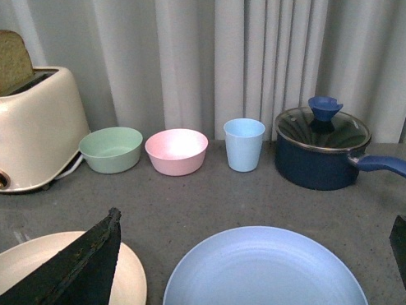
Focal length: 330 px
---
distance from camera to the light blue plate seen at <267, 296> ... 38.1 centimetres.
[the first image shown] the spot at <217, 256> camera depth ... 42.3 centimetres.
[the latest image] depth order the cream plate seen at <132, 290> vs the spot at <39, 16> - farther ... The spot at <39, 16>.
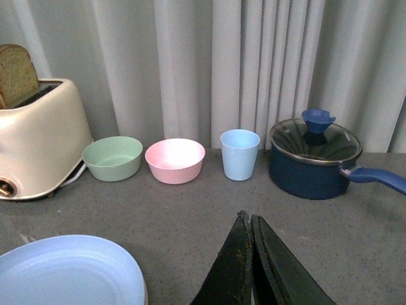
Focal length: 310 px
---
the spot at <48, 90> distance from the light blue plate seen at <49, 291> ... 39.0 centimetres.
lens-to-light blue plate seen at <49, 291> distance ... 38.4 centimetres.
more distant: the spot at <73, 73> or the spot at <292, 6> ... The spot at <73, 73>.
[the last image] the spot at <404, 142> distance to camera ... 66.3 centimetres.
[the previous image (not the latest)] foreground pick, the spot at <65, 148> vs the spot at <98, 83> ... The spot at <65, 148>.
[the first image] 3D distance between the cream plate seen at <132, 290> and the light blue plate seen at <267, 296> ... 15.8 centimetres.
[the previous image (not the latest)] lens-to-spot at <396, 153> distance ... 65.4 centimetres.
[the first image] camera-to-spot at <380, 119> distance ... 67.9 centimetres.
